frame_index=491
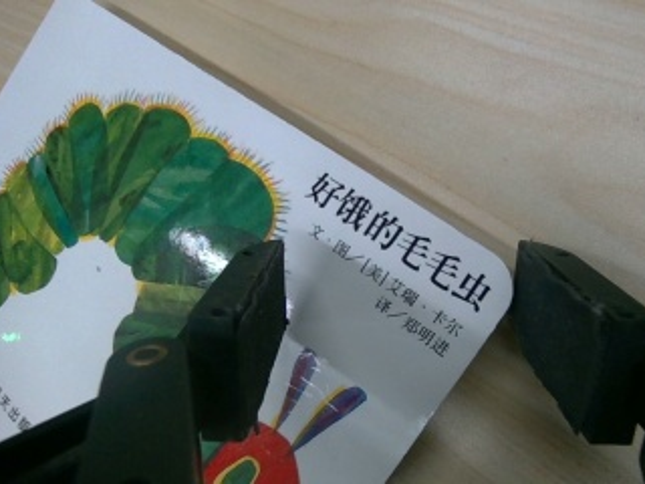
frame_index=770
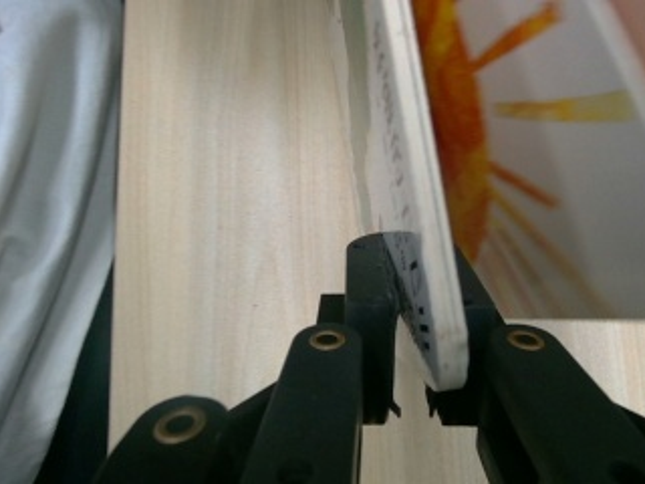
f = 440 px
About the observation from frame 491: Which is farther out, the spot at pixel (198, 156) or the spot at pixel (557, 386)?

the spot at pixel (198, 156)

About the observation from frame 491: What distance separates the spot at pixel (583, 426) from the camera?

~67 mm

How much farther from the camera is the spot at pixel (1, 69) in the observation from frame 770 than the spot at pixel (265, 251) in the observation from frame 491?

115 mm

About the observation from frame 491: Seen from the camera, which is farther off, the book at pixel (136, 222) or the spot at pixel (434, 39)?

the book at pixel (136, 222)

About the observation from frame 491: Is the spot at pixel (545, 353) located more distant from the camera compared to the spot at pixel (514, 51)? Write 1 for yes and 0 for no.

0

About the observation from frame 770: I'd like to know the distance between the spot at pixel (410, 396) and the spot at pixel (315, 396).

~129 mm

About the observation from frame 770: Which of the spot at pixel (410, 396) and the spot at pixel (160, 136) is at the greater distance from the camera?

the spot at pixel (160, 136)

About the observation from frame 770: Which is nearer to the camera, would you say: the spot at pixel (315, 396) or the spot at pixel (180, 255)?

the spot at pixel (315, 396)

